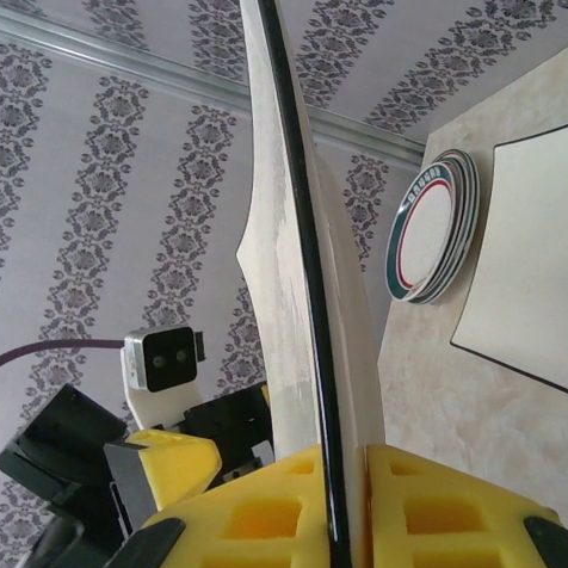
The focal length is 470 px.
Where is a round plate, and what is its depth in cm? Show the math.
Pixel: (424, 221)
Endpoints: (397, 297), (443, 164)
Size in pixels = √((443 - 397)² + (297 - 164)²) = 141 px
Actual size ≈ 17.9 cm
Depth = focal length × actual size / size in pixels = 470 × 17.9 / 141 = 59.7 cm
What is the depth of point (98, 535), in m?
0.335
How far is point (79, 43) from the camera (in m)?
0.667
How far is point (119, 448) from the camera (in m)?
0.249
